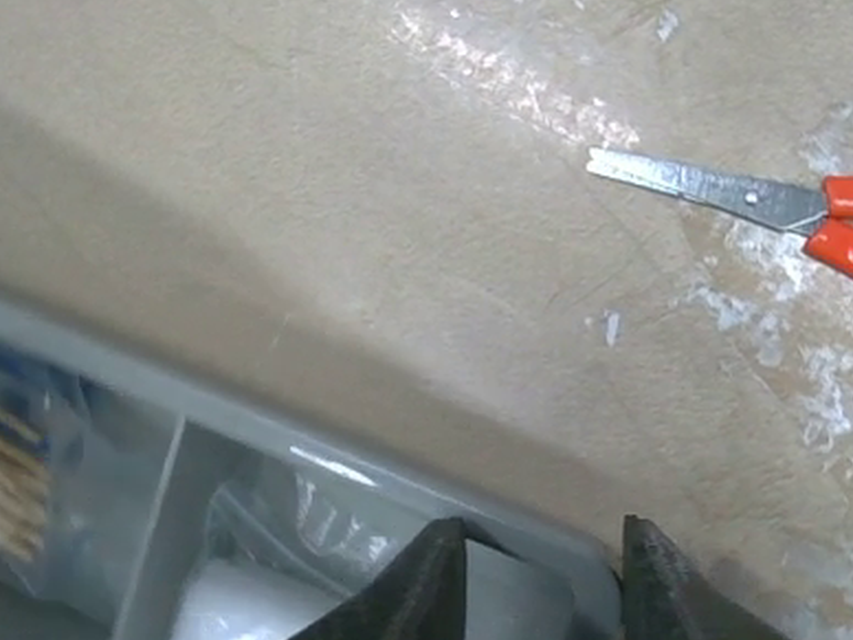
range to the grey divided tray at (544, 599) from gripper tips ... 1.1 in
